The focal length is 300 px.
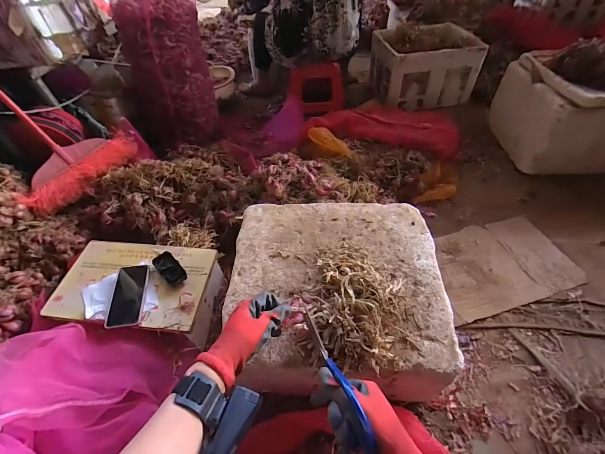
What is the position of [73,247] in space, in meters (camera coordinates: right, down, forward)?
(-0.690, 0.060, 0.901)

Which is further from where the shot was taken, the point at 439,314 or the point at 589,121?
the point at 589,121

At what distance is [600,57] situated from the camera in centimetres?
106.2

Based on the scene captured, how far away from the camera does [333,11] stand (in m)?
1.26

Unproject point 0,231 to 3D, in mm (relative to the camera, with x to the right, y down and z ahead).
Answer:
(-895, 13, 886)

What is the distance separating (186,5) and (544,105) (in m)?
1.43

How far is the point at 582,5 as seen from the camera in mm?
1694

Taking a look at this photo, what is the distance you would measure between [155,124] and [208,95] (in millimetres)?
289

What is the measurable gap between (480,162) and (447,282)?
67.4 centimetres

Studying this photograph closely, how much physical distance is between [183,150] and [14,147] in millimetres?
556

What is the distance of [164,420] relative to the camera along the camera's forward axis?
0.30 metres

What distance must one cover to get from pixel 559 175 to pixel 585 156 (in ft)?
0.46

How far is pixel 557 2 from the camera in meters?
1.82

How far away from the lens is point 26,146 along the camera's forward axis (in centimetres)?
103.5

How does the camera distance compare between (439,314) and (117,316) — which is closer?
(439,314)

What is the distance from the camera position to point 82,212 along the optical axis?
1013mm

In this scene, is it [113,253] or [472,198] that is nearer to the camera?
[113,253]

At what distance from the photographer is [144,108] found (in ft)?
4.55

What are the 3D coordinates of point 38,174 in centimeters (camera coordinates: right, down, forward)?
(-88.9, -17.7, 100.7)

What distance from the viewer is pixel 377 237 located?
677mm

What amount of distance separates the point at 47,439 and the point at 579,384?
120.8cm

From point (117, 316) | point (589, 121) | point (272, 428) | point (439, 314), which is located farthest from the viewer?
point (589, 121)

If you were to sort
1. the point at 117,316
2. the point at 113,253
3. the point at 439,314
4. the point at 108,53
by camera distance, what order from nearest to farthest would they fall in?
the point at 439,314
the point at 117,316
the point at 113,253
the point at 108,53
